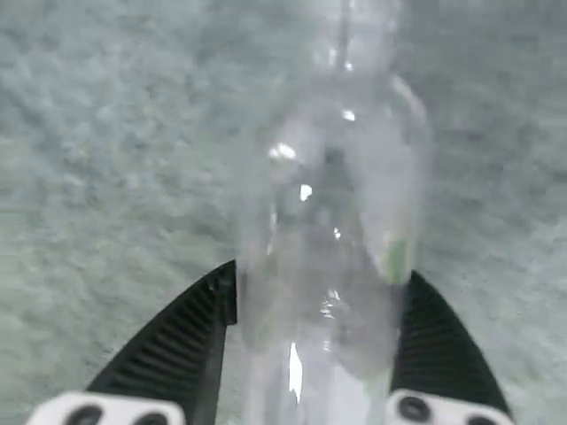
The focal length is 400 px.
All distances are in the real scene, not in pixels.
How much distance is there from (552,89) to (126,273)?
0.14 m

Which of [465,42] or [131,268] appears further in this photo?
[131,268]

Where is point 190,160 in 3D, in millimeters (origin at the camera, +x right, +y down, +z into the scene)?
(-29, -15, 115)

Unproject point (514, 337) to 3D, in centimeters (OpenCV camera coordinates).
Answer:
(7.5, 4.2, 13.5)

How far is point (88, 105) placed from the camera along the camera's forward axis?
11.0 centimetres

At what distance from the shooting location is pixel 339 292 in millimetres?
121

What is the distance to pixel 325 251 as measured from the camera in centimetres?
11.6

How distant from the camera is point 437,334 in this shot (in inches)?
3.82

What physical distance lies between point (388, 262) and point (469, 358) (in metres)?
0.03

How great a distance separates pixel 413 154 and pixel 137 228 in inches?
3.38

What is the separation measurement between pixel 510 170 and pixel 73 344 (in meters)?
0.16

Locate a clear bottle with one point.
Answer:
(337, 194)

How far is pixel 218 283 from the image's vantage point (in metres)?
0.12

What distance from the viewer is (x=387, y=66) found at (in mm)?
100

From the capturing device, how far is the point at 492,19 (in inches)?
3.69

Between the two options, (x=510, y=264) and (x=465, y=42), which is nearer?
(x=465, y=42)

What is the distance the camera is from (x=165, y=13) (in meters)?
0.10
